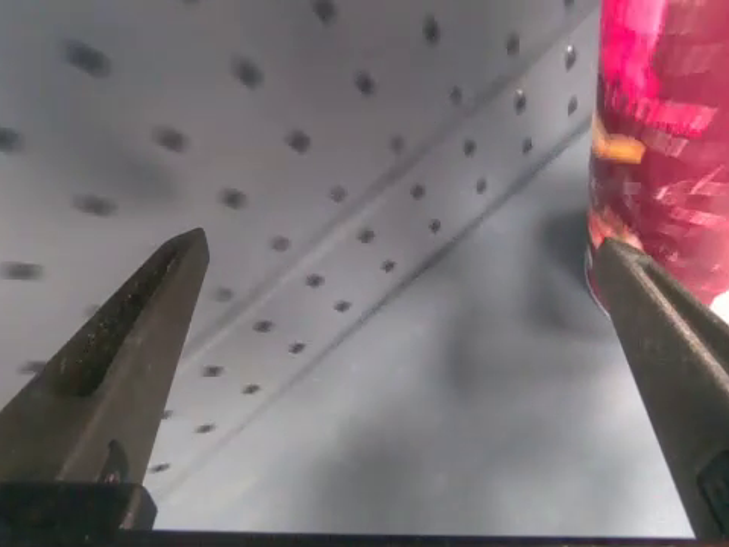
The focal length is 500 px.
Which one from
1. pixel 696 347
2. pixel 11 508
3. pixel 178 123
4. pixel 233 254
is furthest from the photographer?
pixel 233 254

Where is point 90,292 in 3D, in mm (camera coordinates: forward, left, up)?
(134, 75, -5)

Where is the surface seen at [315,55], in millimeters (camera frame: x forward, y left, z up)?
(128, 13, 56)

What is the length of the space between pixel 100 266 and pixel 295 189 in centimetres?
5.8

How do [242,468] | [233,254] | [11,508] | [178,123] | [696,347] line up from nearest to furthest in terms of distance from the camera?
[11,508] < [696,347] < [178,123] < [233,254] < [242,468]

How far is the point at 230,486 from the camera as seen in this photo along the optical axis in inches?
7.71

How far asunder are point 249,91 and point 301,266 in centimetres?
6.4

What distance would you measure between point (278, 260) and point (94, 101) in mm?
73

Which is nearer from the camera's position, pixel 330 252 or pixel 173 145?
pixel 173 145

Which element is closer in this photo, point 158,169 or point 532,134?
point 158,169

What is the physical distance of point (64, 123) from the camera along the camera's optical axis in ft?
0.35

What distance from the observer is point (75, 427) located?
2.82 inches

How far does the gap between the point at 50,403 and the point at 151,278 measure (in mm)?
33

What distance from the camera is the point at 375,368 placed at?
0.655 feet

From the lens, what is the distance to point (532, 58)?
17.1 cm

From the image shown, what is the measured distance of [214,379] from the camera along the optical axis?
18.2 centimetres

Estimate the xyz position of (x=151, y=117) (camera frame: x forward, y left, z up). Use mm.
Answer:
(115, 50, 36)

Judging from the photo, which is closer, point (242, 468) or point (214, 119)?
point (214, 119)

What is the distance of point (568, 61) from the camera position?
183 millimetres

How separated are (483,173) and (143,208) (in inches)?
4.96

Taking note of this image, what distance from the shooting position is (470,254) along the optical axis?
0.21 meters

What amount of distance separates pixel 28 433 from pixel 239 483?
0.14 meters

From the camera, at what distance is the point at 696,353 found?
0.09 meters
